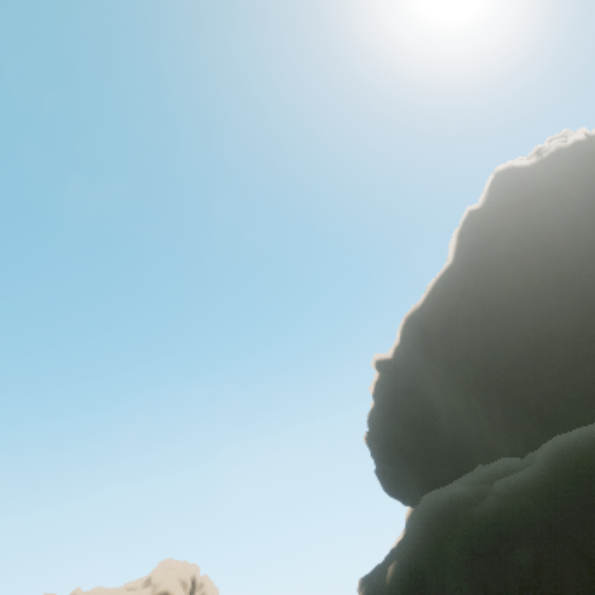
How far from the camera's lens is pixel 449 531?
26.3m

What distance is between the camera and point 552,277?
3982 centimetres

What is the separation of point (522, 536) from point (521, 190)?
28.6 m

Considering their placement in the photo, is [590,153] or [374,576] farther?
[590,153]

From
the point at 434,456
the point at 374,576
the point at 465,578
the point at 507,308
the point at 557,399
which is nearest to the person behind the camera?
the point at 465,578

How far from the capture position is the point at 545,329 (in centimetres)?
4035

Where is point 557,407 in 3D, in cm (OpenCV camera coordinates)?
(1728, 740, 3850)

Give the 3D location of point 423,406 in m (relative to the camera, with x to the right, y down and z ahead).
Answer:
(11.29, 9.89, 51.54)

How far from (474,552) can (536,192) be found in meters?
29.2

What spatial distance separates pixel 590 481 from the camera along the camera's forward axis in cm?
2452

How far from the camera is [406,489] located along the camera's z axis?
187ft

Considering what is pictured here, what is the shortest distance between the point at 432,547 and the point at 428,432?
24.9 metres

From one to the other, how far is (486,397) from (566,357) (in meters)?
5.96

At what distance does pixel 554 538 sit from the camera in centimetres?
2310

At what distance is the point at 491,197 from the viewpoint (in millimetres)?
45173

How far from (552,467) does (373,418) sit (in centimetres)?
3443

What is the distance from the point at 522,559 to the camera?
22.4 m

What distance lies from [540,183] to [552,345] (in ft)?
42.3

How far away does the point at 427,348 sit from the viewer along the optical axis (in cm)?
4645

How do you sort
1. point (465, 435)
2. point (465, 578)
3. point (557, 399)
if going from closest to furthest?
point (465, 578) < point (557, 399) < point (465, 435)

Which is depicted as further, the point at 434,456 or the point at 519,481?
the point at 434,456

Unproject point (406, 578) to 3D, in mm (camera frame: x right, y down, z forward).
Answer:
(4898, 12908, 26077)

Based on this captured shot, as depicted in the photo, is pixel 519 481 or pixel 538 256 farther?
pixel 538 256
